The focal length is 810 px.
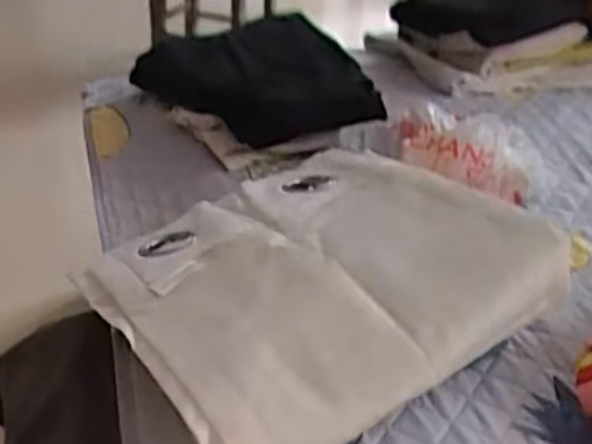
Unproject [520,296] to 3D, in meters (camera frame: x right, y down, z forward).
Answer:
(0.170, 0.056, 0.621)

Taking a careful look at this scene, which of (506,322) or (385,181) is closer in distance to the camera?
(506,322)

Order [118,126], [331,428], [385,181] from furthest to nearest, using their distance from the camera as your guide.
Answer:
1. [118,126]
2. [385,181]
3. [331,428]

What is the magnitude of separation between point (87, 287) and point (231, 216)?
152 millimetres

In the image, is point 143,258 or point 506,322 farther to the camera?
point 143,258

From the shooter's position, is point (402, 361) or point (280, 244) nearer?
point (402, 361)

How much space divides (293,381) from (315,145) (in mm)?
483

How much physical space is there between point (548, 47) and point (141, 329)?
3.084 feet

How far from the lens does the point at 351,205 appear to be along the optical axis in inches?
30.25

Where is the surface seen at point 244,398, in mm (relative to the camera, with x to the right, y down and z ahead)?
(-35, 119, 544)

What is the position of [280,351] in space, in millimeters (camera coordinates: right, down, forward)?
(-11, 91, 568)

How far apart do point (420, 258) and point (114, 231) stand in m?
0.385

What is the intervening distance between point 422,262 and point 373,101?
343 millimetres

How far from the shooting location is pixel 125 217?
0.929 meters

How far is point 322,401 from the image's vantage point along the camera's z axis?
1.802 feet

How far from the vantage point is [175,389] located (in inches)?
22.27

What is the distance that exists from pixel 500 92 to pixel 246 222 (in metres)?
0.623

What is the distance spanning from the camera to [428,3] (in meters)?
1.317

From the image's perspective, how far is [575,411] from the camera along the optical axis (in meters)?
0.660

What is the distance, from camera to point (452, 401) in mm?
669

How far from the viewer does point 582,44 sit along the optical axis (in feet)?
4.284

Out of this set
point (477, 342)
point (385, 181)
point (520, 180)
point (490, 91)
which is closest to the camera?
point (477, 342)

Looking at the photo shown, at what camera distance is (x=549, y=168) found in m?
1.021
